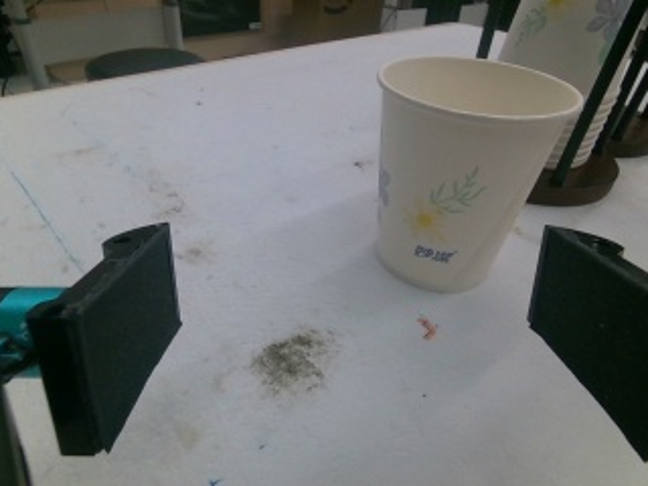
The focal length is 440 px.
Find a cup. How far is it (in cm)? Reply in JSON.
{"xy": [491, 154], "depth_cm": 14.4}
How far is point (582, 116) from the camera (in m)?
0.226
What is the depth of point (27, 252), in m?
0.197
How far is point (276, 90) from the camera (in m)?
0.398
